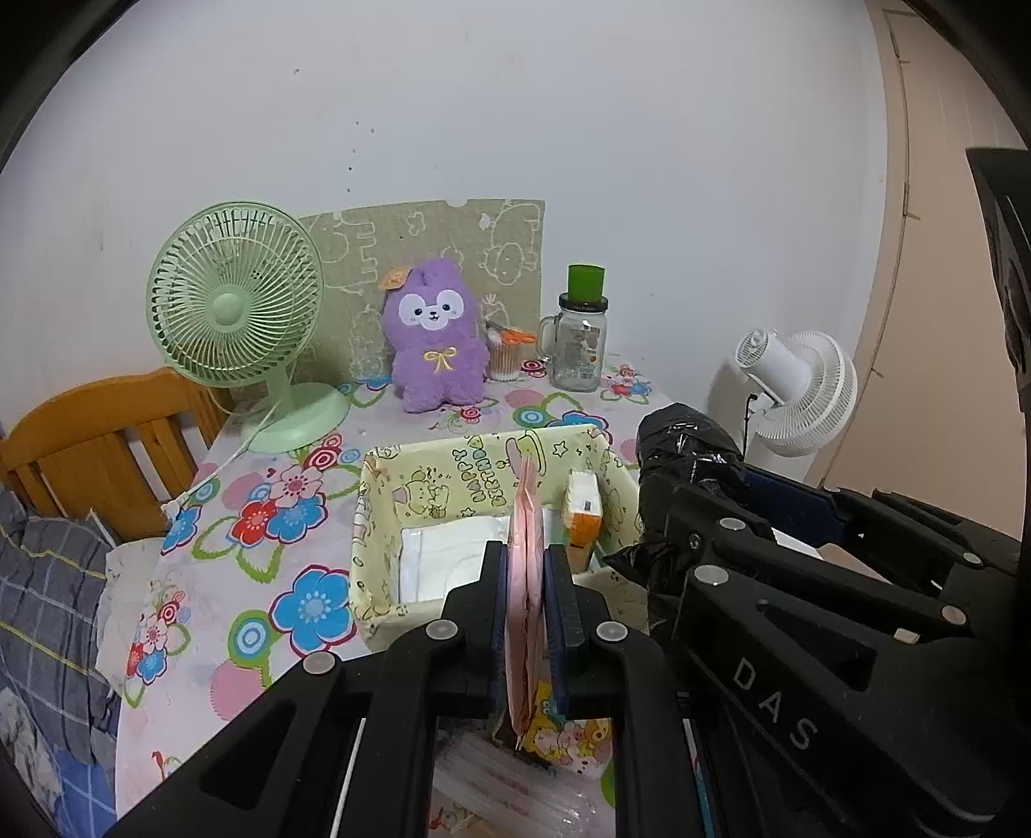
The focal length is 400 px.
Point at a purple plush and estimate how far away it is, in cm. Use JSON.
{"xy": [431, 315], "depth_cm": 50.9}
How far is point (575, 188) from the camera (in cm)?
53.6
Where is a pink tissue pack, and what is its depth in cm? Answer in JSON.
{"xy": [524, 624], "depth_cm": 10.1}
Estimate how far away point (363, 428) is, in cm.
50.6
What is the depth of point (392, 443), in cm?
47.8
